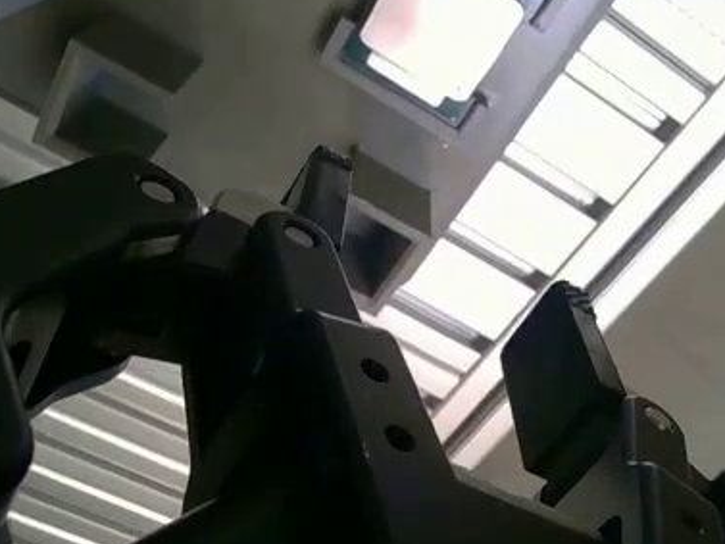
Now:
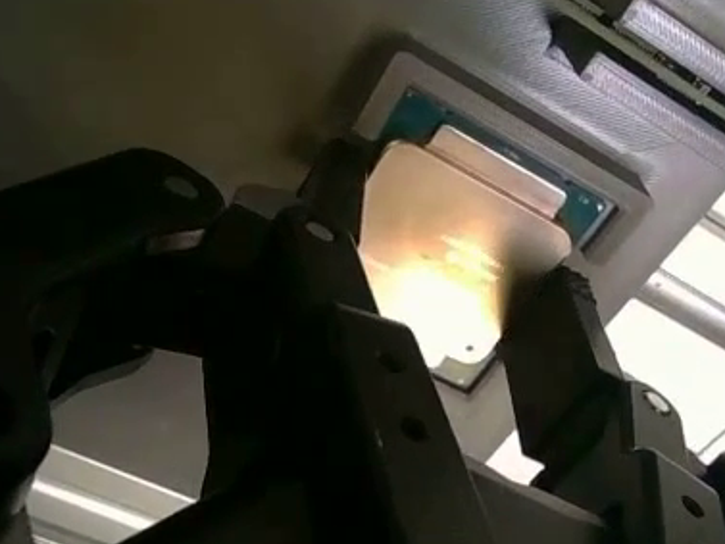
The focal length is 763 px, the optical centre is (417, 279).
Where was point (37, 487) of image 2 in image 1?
hidden
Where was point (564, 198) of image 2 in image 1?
out of view
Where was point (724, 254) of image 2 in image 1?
[626, 43]
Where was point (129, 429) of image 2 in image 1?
[227, 163]
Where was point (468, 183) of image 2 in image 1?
out of view
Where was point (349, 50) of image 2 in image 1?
out of view
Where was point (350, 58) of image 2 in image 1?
out of view
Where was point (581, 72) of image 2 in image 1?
out of view
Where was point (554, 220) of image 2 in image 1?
out of view
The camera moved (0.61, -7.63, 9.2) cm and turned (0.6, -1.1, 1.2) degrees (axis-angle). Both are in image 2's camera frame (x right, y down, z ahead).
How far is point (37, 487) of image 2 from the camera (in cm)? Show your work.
Same point in image 1: hidden, so can't triangulate
Depth by eye: about 20.8 cm
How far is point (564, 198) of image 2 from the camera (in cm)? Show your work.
Same point in image 1: out of view, so can't triangulate
Depth by eye: about 14.6 cm
